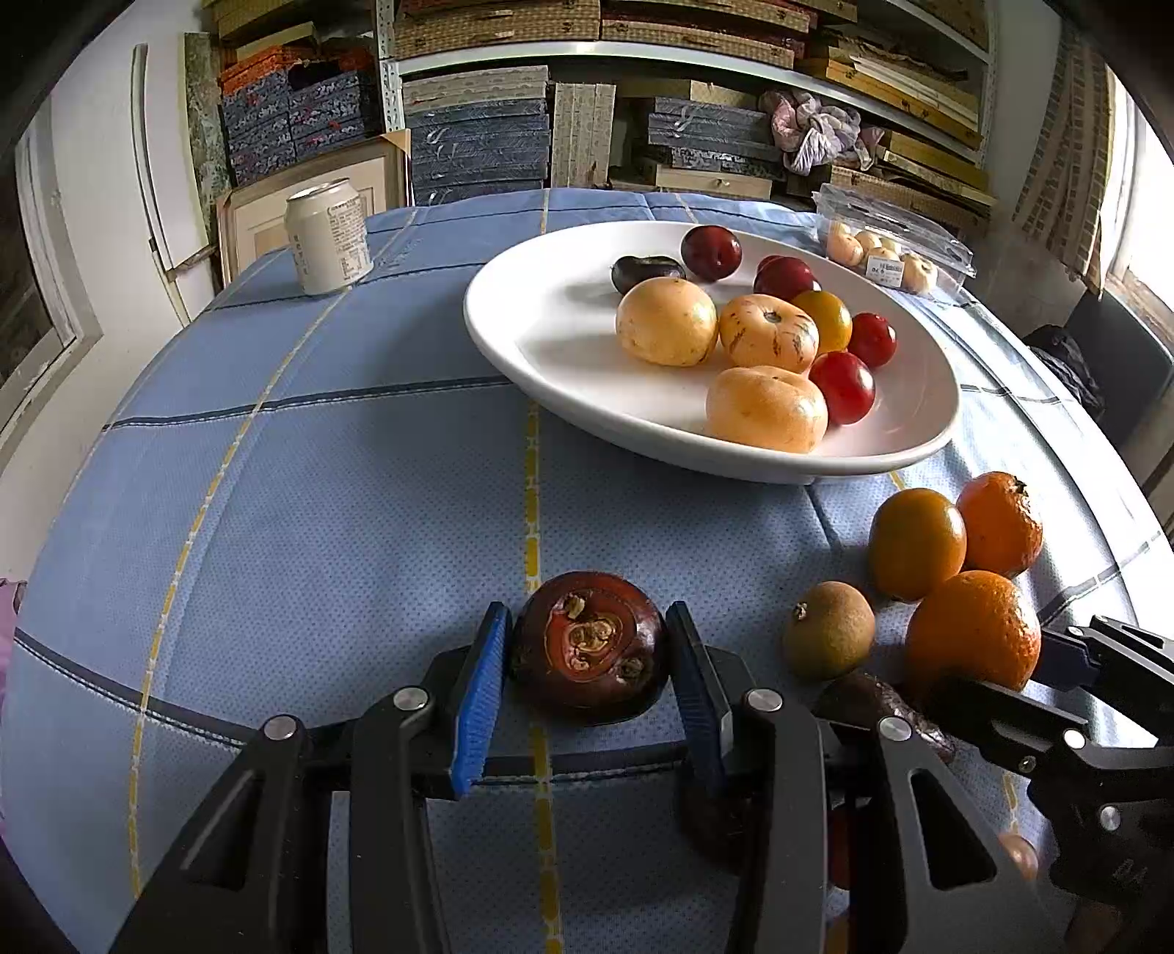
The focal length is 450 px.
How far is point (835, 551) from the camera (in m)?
0.144
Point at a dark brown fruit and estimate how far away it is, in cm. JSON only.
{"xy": [588, 650], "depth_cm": 10.3}
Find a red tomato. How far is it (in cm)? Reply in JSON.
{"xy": [841, 376], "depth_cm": 16.0}
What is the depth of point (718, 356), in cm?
20.0
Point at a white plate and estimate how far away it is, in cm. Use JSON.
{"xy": [540, 310], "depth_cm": 22.6}
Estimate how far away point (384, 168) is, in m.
0.841
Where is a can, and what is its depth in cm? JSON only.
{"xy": [323, 216], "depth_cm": 23.9}
